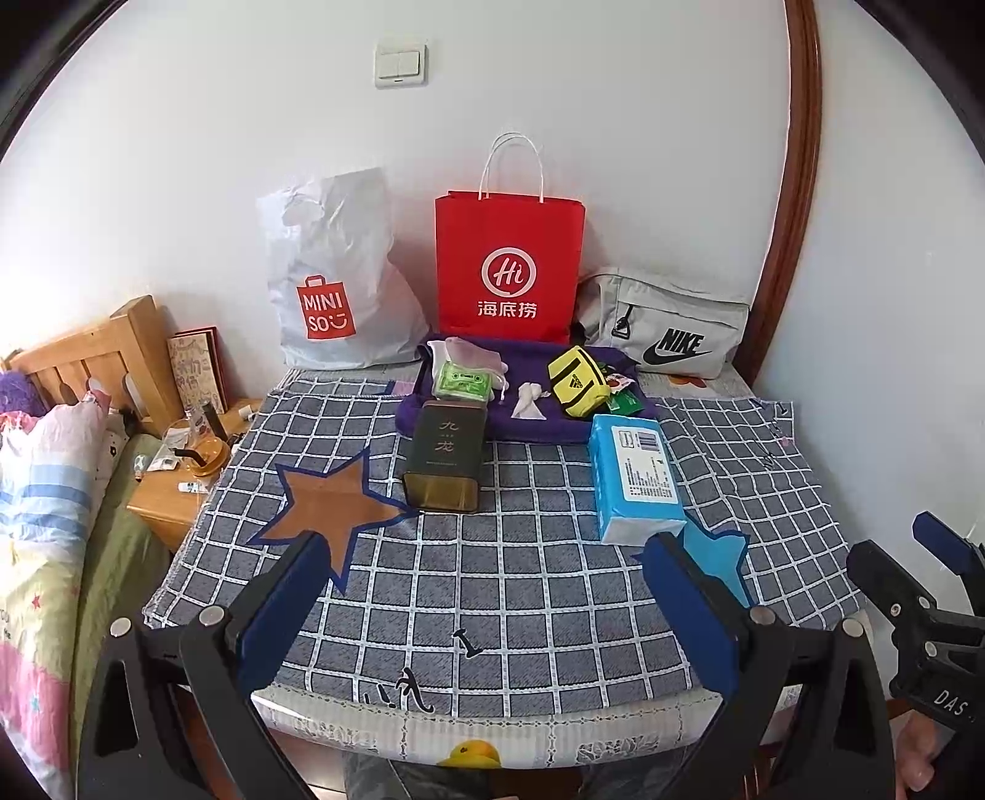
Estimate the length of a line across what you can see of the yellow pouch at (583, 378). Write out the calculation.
Physical size ≈ 7.8 cm
Endpoints: (555, 396), (599, 369)
Size in the image = √((599 − 555)² + (396 − 369)²) = 52 px
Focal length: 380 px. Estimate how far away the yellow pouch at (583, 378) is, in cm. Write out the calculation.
Depth = focal length × physical size / size in the image = 380 × 7.8 / 52 = 57.0 cm
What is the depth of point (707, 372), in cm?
64.6
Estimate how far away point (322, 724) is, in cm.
22.7
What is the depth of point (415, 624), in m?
0.31
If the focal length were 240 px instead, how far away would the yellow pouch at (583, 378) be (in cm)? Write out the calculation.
Depth = focal length × physical size / size in the image = 240 × 7.8 / 52 = 36.0 cm
